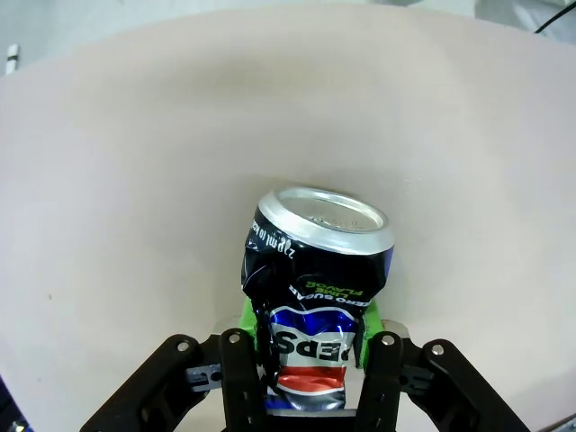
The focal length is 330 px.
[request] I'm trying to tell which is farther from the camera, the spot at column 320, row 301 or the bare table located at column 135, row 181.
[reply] Of the spot at column 320, row 301 and the bare table located at column 135, row 181, the more remote from the camera is the bare table located at column 135, row 181.
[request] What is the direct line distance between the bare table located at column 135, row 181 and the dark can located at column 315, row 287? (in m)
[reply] Straight-line distance, the bare table located at column 135, row 181 to the dark can located at column 315, row 287: 0.098 m.
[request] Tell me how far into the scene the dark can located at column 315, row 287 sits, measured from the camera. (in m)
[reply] Measured from the camera, the dark can located at column 315, row 287 is 0.108 m away.
